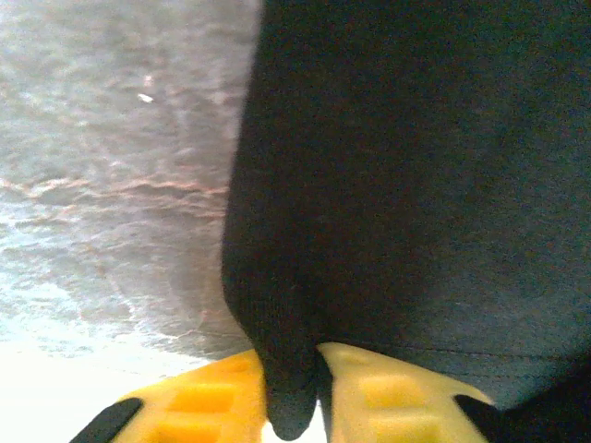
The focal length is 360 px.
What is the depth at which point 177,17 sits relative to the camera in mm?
46

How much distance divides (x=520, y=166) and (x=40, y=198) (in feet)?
0.28

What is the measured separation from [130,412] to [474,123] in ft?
0.25

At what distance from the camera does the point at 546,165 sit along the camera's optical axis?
0.202 feet

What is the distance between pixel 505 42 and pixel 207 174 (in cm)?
4.8

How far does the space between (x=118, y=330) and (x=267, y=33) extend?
78 mm

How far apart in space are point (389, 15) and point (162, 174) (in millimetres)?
42

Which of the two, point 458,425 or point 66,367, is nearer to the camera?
point 458,425

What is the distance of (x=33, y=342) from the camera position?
0.303 ft

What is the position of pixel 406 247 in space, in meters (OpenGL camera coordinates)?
(0.023, -0.005, -0.072)

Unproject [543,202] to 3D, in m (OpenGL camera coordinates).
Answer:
(0.047, 0.004, -0.066)

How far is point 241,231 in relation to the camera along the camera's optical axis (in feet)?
0.23

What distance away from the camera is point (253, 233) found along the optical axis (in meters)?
0.07

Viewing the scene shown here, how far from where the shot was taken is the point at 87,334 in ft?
0.30

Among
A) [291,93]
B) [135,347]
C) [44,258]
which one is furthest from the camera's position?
[135,347]

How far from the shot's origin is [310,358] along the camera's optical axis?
83 millimetres

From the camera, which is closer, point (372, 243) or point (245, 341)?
point (372, 243)

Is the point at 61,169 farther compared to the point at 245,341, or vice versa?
the point at 245,341

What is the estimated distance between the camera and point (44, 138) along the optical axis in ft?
0.19

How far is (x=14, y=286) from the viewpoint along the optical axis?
0.08 metres

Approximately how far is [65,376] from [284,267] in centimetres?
7.7

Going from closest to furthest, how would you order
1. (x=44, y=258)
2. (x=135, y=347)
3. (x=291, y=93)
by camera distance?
(x=291, y=93)
(x=44, y=258)
(x=135, y=347)

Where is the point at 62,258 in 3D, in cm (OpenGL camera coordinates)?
(-4.7, -0.7, -7.4)
